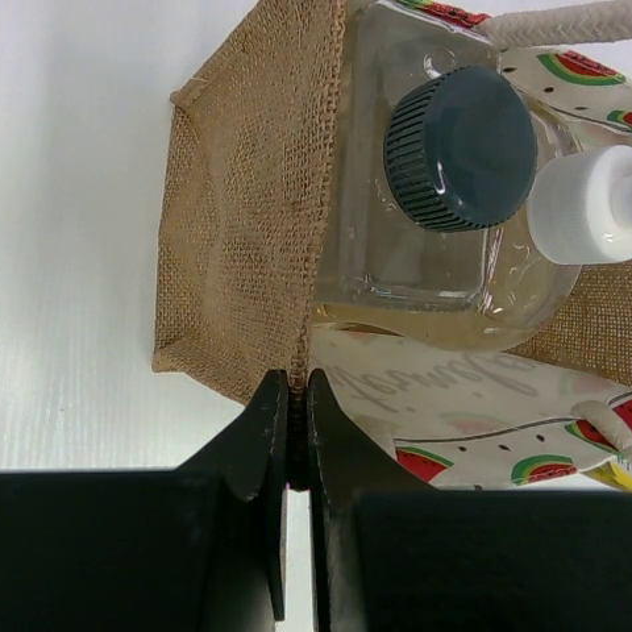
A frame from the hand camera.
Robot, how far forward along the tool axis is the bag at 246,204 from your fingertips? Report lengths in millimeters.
53

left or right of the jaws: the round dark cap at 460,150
right

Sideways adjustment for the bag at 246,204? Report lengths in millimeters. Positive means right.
-16

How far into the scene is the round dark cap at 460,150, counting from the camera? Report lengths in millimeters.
111

